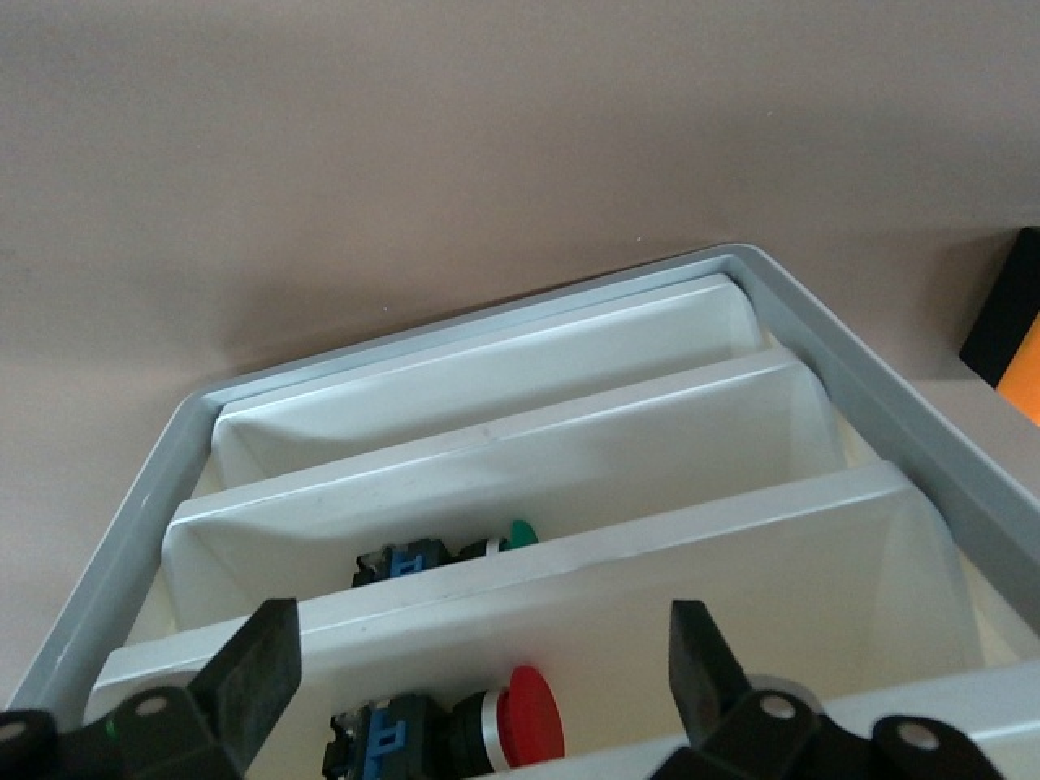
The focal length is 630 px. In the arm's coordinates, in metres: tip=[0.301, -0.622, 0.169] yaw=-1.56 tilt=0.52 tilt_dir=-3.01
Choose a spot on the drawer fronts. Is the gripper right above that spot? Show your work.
Drawer fronts: at (537, 587)
Spot straight below the gripper: (479, 435)
Error right in the image ≈ 0.015 m
Error up in the image ≈ -0.007 m
Image right, in the arm's axes = (cos(yaw), sin(yaw)) = (cos(-1.56), sin(-1.56)) = (0.011, -1.000)
Image up, in the arm's axes = (-sin(yaw), cos(yaw)) = (1.000, 0.011)
Move = error right * image right + error up * image up = 0.015 * (0.011, -1.000) + (-0.007) * (1.000, 0.011) = (-0.007, -0.015) m
Target = tip + move = (0.301, -0.622) + (-0.007, -0.015) = (0.294, -0.637) m
Distance to move = sqrt((-0.007)^2 + (-0.015)^2) = 0.017 m
Lined up (within 0.02 m)? 0.017 < 0.02, so yes
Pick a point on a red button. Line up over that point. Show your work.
Red button: at (520, 740)
Spot straight below the gripper: (479, 435)
Error right in the image ≈ 0.007 m
Error up in the image ≈ -0.057 m
Image right, in the arm's axes = (cos(yaw), sin(yaw)) = (cos(-1.56), sin(-1.56)) = (0.011, -1.000)
Image up, in the arm's axes = (-sin(yaw), cos(yaw)) = (1.000, 0.011)
Move = error right * image right + error up * image up = 0.007 * (0.011, -1.000) + (-0.057) * (1.000, 0.011) = (-0.057, -0.008) m
Target = tip + move = (0.301, -0.622) + (-0.057, -0.008) = (0.244, -0.630) m
Distance to move = sqrt((-0.057)^2 + (-0.008)^2) = 0.058 m
Lined up before the move (within 0.02 m)? 0.058 >= 0.02, so no
